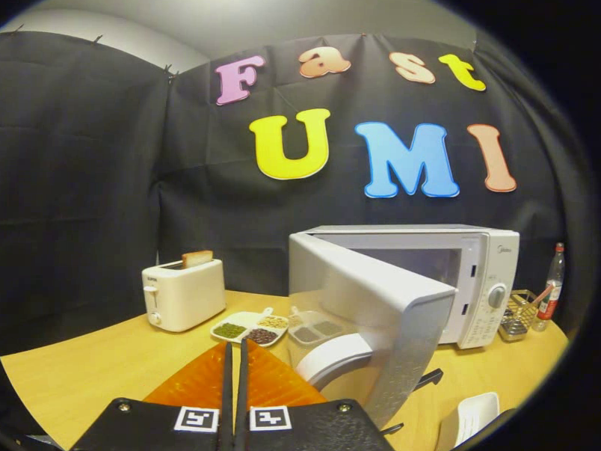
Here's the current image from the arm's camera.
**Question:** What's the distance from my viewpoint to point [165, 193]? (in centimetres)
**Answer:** about 94.2 cm

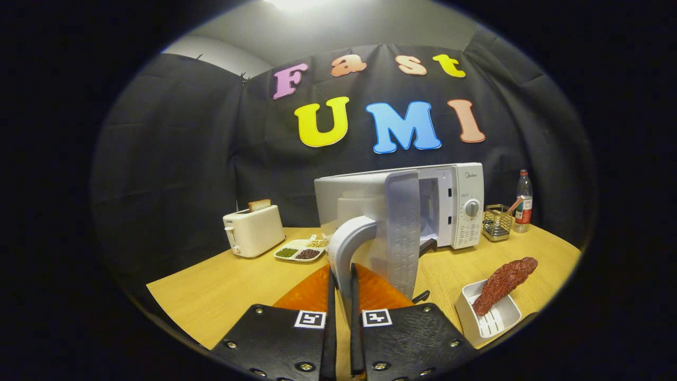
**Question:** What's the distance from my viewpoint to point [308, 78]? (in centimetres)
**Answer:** about 83.1 cm

